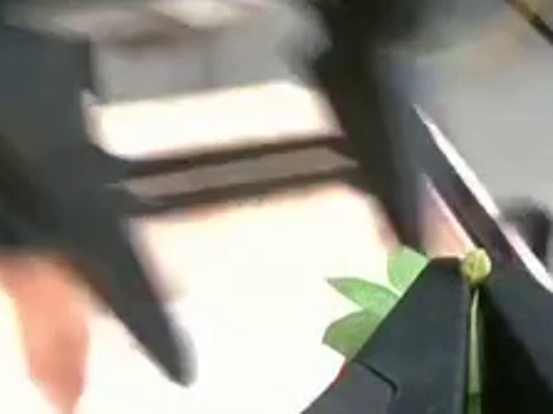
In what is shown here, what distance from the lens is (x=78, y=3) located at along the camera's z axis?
0.164m

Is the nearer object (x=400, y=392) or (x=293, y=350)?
(x=400, y=392)

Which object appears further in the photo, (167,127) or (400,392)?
(167,127)

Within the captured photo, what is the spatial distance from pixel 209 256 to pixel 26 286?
14.5cm

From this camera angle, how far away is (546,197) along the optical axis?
87.15 inches

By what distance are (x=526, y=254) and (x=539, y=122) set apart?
1.960 m

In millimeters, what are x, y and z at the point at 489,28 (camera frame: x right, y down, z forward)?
(840, -701, 3054)

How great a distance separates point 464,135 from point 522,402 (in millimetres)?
2454

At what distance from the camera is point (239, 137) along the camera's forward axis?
83.7 cm

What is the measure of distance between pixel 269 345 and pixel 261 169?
25.0cm

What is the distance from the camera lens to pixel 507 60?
2.847m

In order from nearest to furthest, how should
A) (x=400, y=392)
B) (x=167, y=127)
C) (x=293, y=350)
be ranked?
1. (x=400, y=392)
2. (x=293, y=350)
3. (x=167, y=127)

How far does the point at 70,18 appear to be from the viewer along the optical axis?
164 millimetres

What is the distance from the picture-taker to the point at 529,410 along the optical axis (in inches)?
2.87

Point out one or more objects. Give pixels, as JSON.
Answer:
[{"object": "green leaves", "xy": [385, 303]}]

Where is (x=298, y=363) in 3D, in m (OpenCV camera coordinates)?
(0.018, 0.106, 0.566)

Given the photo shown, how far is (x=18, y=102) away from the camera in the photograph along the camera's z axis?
0.167 meters

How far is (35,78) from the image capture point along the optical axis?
16.7 cm
